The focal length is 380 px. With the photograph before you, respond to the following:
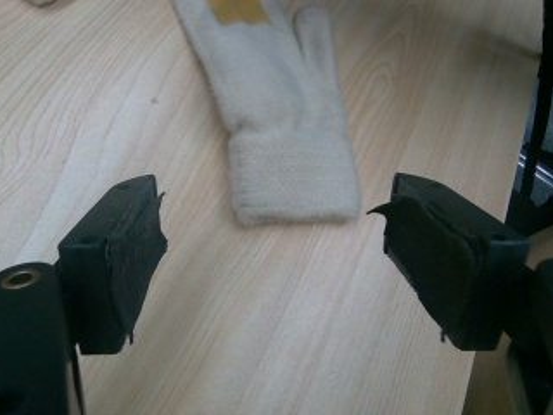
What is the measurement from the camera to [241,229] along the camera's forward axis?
205 mm

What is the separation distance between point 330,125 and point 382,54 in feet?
0.283

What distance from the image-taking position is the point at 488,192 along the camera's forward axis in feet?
0.881

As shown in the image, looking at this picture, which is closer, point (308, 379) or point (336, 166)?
point (308, 379)

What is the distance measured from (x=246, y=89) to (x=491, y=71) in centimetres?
21.5

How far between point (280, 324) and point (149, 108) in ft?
0.467

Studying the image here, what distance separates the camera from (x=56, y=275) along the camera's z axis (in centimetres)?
6.8

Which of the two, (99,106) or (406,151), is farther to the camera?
(406,151)

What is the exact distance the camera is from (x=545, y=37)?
0.348 metres

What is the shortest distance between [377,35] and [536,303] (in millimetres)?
272

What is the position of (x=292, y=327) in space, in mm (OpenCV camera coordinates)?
(8, 62, 195)

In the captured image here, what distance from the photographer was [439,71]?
299mm

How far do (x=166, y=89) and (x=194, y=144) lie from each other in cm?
4.1

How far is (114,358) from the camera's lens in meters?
0.164

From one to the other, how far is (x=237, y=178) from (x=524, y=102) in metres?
0.255

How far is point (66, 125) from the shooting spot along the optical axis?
0.196m

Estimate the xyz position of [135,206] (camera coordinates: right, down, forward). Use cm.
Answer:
(-3.4, 0.0, 8.7)

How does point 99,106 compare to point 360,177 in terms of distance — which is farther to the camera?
point 360,177

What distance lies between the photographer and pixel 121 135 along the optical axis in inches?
7.98

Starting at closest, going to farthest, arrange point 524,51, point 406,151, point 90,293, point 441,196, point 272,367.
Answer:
point 90,293 → point 441,196 → point 272,367 → point 406,151 → point 524,51

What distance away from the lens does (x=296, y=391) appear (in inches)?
7.25

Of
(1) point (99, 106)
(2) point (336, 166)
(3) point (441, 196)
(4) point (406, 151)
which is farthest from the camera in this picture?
(4) point (406, 151)

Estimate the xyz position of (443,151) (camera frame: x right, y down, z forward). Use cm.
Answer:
(11.6, -3.9, 27.0)
